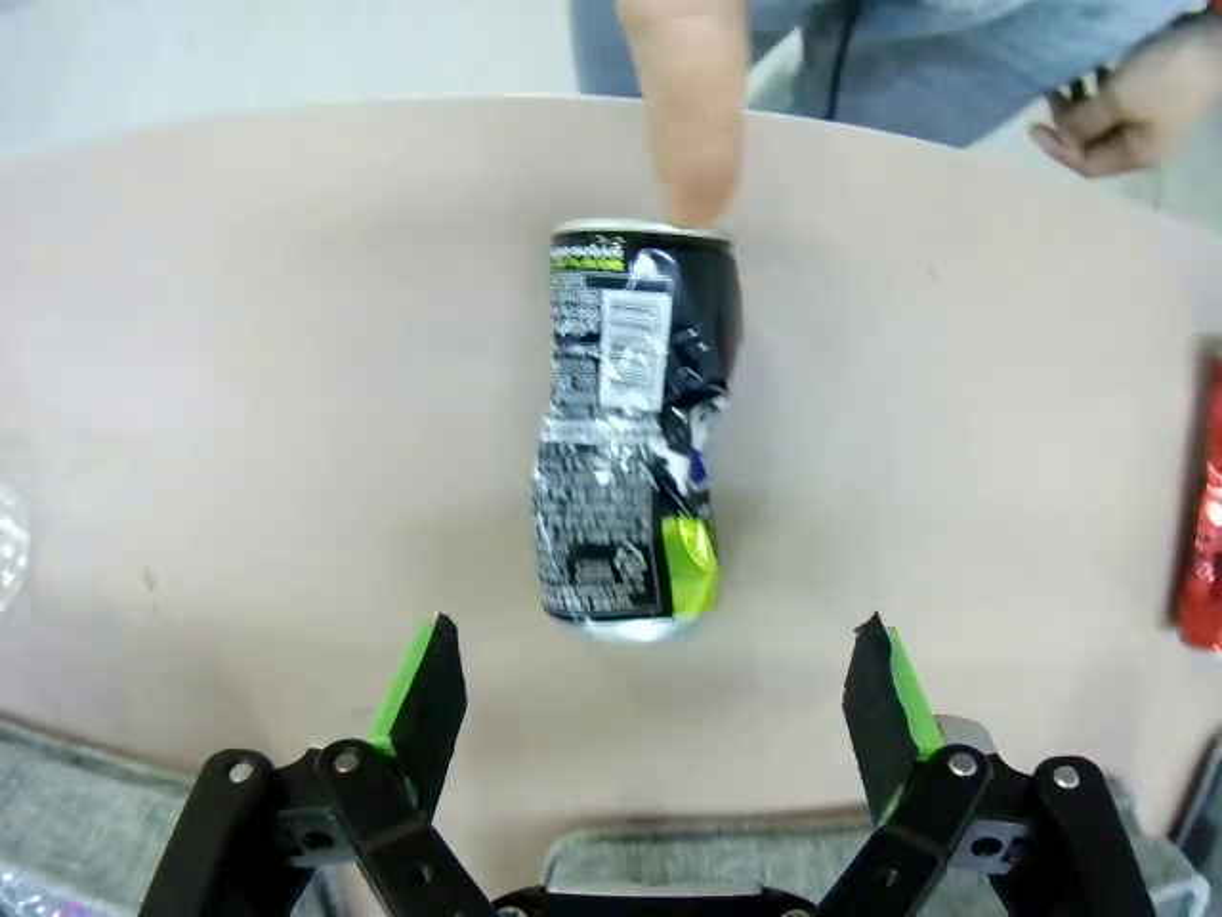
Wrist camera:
* **length (the can at <632, 449>):** 4 inches
* **lens-to-can at <632, 449> distance:** 7 inches
